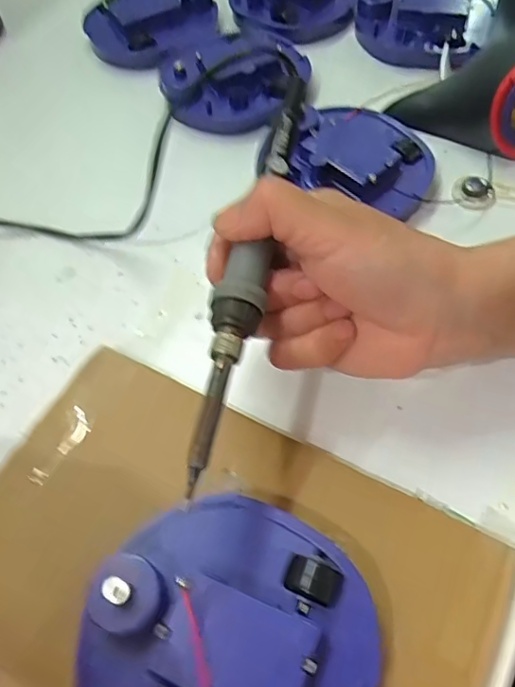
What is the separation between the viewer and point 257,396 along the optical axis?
27.3cm

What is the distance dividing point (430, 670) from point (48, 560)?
0.163 m

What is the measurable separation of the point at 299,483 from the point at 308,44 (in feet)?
1.128

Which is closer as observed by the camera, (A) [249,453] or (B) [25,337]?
(A) [249,453]

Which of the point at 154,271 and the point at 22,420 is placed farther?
the point at 154,271

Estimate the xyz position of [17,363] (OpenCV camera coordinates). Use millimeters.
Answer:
(-133, 11, 296)

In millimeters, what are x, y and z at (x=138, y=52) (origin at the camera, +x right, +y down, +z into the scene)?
(-93, -228, 418)

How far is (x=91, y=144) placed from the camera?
496 mm

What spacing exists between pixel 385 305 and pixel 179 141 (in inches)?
9.98

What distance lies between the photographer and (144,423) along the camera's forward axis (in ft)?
0.872

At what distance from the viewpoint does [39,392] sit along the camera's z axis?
28.5 cm

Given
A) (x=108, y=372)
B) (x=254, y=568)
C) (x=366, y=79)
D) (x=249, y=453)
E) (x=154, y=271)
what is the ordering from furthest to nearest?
(x=366, y=79) > (x=154, y=271) > (x=108, y=372) > (x=249, y=453) > (x=254, y=568)

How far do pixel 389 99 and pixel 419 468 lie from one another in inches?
10.58

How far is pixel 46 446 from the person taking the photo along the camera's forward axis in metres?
0.265

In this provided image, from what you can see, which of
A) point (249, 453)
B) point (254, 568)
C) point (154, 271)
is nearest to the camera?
point (254, 568)

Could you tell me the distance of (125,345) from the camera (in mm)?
297

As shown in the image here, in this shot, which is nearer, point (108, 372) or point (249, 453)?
point (249, 453)

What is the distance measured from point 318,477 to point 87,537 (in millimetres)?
107

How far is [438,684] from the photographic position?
0.663ft

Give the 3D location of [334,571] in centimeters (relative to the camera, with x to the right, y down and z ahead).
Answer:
(3.1, 9.0, 21.2)

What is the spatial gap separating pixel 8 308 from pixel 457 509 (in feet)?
0.874

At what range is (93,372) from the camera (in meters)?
0.282

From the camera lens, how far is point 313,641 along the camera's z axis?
0.192 meters
